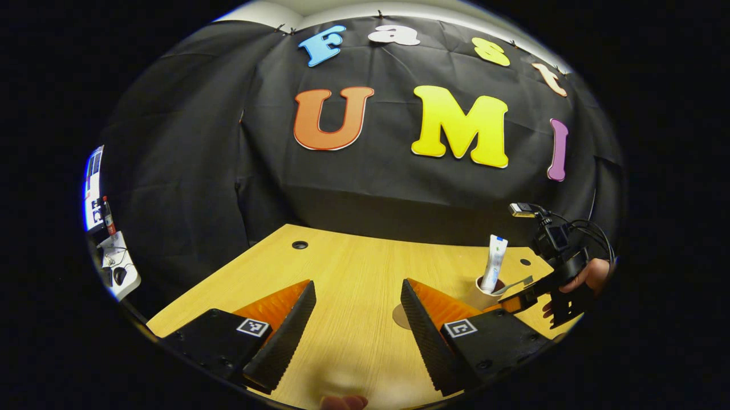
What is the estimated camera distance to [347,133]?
56.3 cm

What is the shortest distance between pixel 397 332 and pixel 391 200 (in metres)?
0.441

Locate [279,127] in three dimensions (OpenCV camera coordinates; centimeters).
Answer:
(-31.9, -35.9, 57.5)

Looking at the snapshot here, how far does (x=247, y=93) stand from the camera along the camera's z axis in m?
0.510

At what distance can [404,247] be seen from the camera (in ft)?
1.819

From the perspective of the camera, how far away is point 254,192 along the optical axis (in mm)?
669

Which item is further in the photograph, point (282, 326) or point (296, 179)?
point (296, 179)

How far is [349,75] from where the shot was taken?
497 mm

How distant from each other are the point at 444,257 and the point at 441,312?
46.5 centimetres

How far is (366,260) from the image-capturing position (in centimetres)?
47.6

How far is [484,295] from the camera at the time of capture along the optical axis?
24.4 cm

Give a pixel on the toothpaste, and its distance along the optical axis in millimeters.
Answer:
[493, 263], 266 millimeters

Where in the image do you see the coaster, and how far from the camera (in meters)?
[400, 315], 0.289 meters

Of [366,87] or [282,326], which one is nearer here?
[282,326]

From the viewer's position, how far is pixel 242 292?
28.7cm

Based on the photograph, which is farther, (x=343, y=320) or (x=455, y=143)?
(x=455, y=143)

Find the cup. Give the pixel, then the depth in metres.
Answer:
[482, 296], 0.247 metres

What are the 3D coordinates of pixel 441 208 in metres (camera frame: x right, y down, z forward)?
(0.259, -0.010, 0.567)

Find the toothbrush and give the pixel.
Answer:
(526, 281)

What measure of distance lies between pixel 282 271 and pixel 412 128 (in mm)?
609
